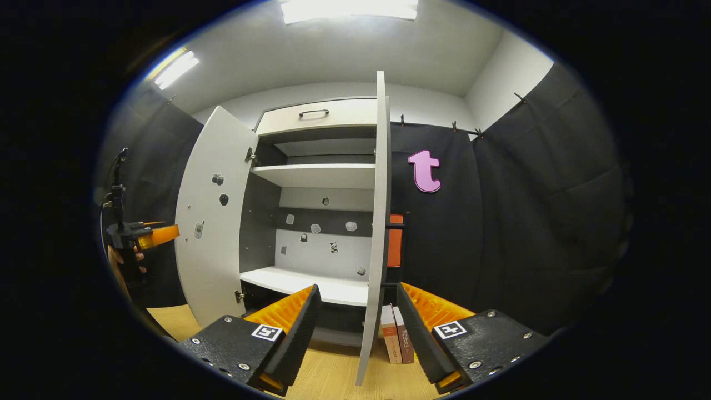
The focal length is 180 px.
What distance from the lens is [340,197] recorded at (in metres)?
0.808

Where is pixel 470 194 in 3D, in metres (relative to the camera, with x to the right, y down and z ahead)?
(0.667, -0.064, 0.894)

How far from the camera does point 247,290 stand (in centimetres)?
51.5

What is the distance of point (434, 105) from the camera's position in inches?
64.92

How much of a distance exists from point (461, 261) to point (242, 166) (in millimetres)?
1138

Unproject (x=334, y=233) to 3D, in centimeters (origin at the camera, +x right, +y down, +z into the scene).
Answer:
(-10.0, 14.8, 77.5)

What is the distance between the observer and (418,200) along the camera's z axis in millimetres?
932

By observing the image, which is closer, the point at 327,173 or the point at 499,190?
the point at 327,173

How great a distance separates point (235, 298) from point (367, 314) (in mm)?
554

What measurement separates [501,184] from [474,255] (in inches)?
19.05

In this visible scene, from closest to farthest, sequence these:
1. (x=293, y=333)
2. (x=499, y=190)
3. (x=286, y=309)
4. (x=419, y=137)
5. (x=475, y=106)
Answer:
1. (x=293, y=333)
2. (x=286, y=309)
3. (x=499, y=190)
4. (x=419, y=137)
5. (x=475, y=106)

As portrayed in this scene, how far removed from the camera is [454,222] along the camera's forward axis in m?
0.870

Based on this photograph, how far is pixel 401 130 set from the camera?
106.0cm

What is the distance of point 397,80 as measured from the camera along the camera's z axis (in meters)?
1.789

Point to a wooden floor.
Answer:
(333, 378)

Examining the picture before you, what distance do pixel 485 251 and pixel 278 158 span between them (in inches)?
48.84

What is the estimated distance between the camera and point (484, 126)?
1426 mm

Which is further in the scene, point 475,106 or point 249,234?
point 475,106
